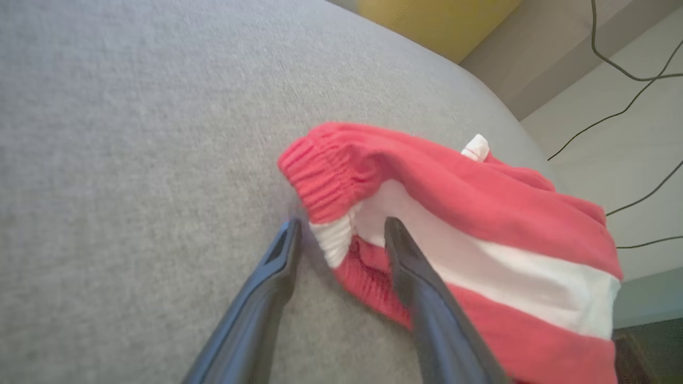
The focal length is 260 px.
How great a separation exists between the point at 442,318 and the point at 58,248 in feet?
0.333

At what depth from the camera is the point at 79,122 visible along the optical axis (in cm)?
8.1

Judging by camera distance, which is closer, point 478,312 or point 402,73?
point 478,312

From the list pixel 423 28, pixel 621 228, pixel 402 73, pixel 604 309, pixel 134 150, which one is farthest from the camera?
pixel 621 228

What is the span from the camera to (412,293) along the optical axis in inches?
3.03

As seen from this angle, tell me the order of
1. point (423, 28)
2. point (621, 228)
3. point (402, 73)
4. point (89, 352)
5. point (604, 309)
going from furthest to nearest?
1. point (621, 228)
2. point (423, 28)
3. point (402, 73)
4. point (604, 309)
5. point (89, 352)

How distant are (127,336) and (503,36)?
83.9 centimetres

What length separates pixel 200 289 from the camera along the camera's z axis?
0.079m

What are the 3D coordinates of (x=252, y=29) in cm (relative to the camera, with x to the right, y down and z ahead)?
(-5.5, -10.6, 15.5)

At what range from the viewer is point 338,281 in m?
0.105

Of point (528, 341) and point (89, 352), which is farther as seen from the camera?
point (528, 341)

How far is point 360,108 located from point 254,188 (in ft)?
0.334

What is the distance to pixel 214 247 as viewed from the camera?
0.086m

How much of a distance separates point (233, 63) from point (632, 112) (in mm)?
949

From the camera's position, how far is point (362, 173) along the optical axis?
93mm

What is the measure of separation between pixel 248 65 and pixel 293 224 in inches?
3.73

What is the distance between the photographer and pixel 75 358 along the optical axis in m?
0.058

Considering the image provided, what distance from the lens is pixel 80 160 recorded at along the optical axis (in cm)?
7.6

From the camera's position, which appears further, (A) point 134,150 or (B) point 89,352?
(A) point 134,150

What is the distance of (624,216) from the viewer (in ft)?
2.133

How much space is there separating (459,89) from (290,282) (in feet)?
1.171

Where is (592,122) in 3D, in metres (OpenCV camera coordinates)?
(0.685, -0.223, 0.689)

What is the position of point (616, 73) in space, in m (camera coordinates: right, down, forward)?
(0.715, -0.340, 0.639)
